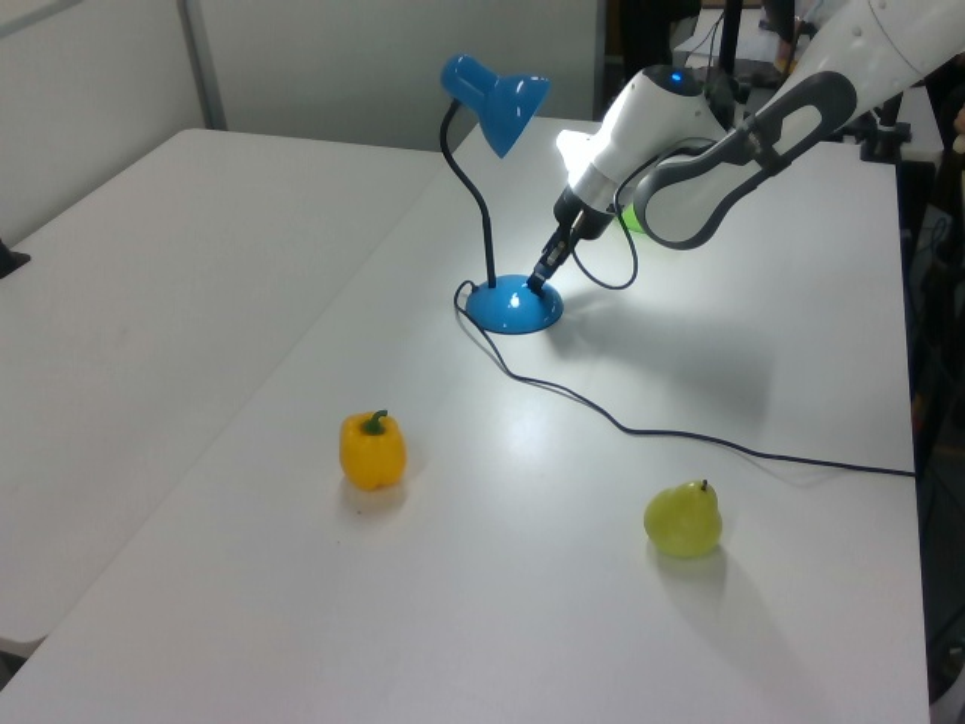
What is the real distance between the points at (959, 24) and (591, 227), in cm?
45.9
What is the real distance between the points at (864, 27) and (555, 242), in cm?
44.1
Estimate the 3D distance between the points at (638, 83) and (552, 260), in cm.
25.2
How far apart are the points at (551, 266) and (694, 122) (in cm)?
25.7
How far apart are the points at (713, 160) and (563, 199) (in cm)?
24.6
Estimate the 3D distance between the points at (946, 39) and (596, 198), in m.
0.409
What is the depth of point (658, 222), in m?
1.022
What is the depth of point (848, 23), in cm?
91.4
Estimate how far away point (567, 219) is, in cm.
117.6
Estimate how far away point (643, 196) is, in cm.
103.1
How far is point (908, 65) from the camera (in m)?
0.910
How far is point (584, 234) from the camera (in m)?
1.183
